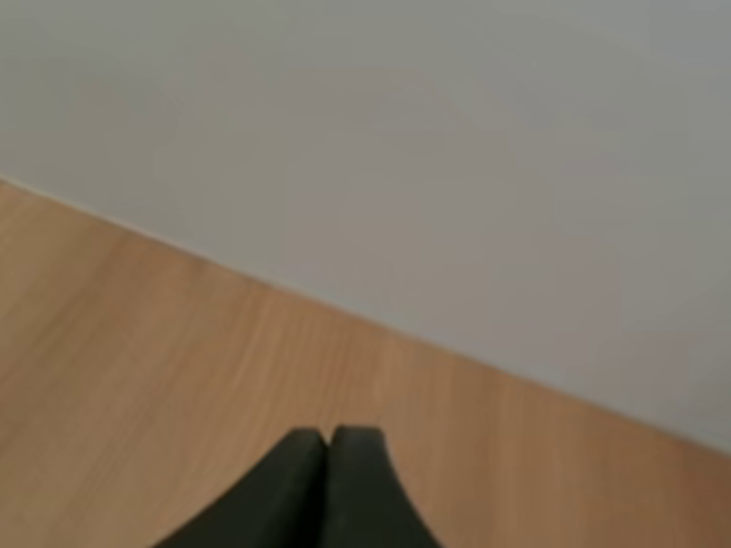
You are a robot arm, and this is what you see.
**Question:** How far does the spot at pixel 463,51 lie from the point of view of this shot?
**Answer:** Roughly 43.6 cm.

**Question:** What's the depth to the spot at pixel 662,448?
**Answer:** Estimated at 57.0 cm.

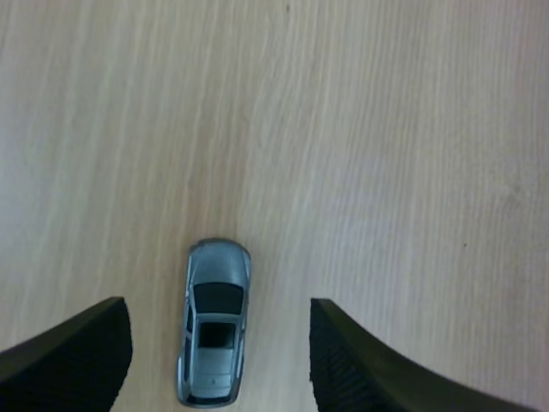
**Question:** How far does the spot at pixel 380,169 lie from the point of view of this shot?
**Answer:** Roughly 18.7 cm.

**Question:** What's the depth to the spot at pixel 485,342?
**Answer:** Estimated at 19.7 cm.

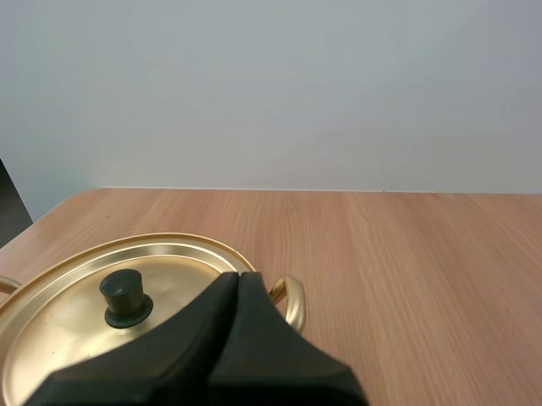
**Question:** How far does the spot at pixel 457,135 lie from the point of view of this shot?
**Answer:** Roughly 44.8 cm.

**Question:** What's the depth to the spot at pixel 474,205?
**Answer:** Estimated at 45.6 cm.

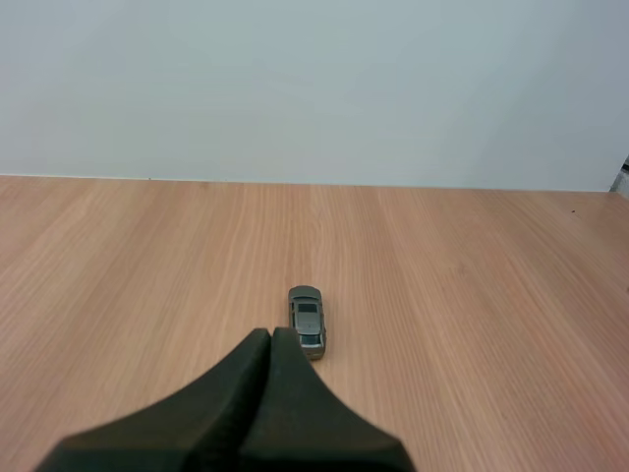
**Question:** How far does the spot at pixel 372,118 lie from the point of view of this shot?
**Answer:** Roughly 44.5 cm.

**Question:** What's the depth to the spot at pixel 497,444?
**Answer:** Estimated at 22.5 cm.

